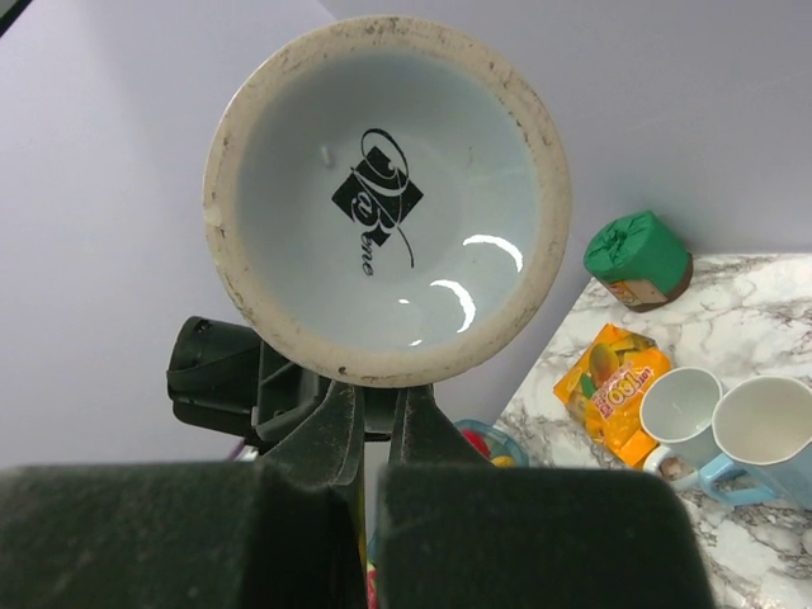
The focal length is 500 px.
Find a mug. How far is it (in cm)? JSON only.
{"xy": [763, 419], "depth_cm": 43.0}
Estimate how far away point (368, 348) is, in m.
0.113
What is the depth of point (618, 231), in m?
0.736
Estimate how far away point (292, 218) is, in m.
0.115
